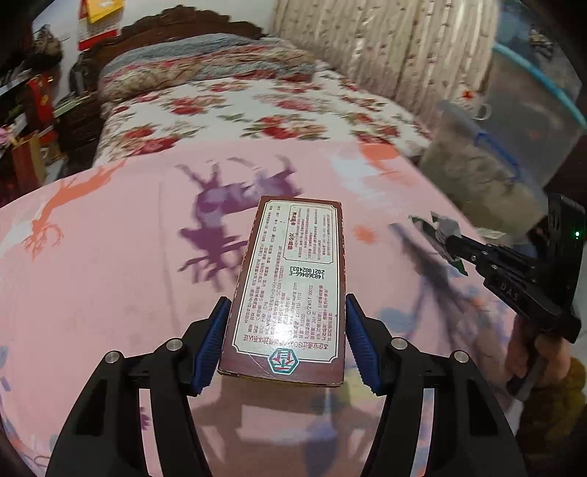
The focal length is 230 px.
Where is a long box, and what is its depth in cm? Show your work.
Location: (294, 279)
Edges: (238, 283), (344, 295)
Size in the image = √((344 - 238)² + (295 - 283)²) = 107 px
Actual size ≈ 5.6 cm
Distance = focal length × actual size / size in the image = 230 × 5.6 / 107 = 12.0 cm
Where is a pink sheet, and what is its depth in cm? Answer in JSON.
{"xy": [110, 294], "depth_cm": 15.8}
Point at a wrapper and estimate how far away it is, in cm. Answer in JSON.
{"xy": [431, 226], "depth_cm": 19.9}
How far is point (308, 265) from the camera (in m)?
0.12
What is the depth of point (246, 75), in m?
1.00
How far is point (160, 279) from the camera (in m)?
0.18
